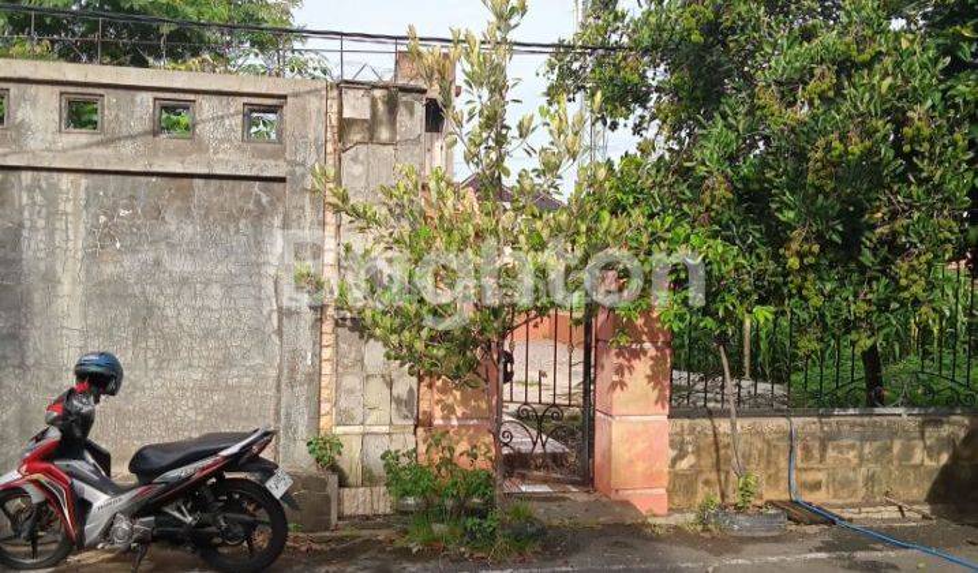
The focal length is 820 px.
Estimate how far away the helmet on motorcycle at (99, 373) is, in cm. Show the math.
Edges: (74, 373), (124, 373)
Actual span ~ 33.5 cm
Apparent span = 124 - 74 = 50 px
Distance from the camera = focal length * actual span / apparent span = 820 * 33.5 / 50 = 549.4 cm
